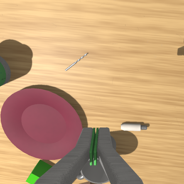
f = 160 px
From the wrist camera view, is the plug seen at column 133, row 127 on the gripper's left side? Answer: no
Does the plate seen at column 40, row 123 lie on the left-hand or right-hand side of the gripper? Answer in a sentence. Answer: To line up with the plate seen at column 40, row 123, the gripper must shift left.
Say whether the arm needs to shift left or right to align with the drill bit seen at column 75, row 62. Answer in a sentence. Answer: Relative to the end effector, the drill bit seen at column 75, row 62 falls on the left.
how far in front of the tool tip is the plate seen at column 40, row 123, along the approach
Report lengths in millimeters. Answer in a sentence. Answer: The gripper's remaining advance to be level with the plate seen at column 40, row 123 is 209mm.
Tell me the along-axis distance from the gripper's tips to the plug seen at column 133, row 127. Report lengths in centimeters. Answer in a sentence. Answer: Along where the gripper points, the separation between its tips and the plug seen at column 133, row 127 is 18.0cm.
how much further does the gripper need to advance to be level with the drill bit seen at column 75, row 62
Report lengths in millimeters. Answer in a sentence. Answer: The forward distance from the fingertips along the gripper's pointing direction to the drill bit seen at column 75, row 62 is 194mm.
